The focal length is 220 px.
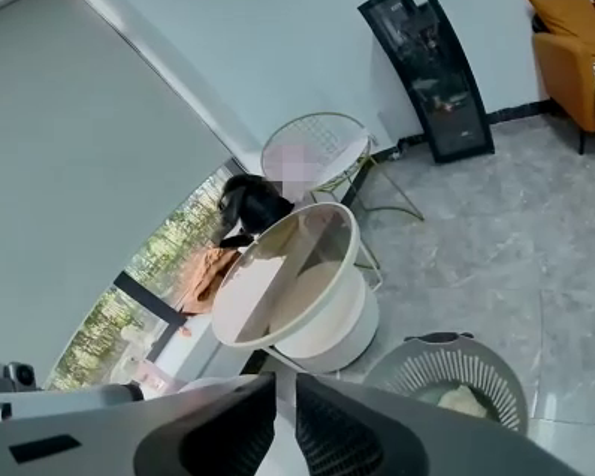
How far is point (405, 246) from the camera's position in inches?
41.38

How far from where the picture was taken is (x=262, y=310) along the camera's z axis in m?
0.980

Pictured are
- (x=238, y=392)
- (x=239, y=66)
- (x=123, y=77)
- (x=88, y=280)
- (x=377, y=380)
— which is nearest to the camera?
(x=238, y=392)

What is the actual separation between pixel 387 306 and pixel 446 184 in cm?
82.9

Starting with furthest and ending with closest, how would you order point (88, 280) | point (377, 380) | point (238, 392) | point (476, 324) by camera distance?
point (88, 280) → point (476, 324) → point (377, 380) → point (238, 392)

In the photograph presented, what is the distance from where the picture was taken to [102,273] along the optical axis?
766mm

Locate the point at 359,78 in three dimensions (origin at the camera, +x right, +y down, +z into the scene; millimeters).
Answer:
(490, -1249, 1571)

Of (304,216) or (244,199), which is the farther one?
(244,199)

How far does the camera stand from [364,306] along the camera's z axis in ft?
2.370

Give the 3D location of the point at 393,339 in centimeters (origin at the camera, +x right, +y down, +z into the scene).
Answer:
(36.4, 36.8, 75.2)

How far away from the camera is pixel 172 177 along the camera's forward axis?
1.037 meters

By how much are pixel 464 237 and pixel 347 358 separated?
2.372 feet

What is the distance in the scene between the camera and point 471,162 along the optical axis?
46.39 inches

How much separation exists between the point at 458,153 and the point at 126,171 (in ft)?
6.139

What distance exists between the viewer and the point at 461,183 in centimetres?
111.3

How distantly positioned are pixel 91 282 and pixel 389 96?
2.231m

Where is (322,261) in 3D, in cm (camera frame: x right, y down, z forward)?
(11.8, 11.0, 106.3)

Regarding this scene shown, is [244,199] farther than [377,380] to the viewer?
Yes

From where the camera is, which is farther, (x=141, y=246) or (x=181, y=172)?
(x=181, y=172)

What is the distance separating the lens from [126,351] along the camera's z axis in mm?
1062

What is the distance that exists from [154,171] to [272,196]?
0.605 m

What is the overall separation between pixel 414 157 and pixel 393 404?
1.906 metres

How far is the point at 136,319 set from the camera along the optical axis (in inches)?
42.60
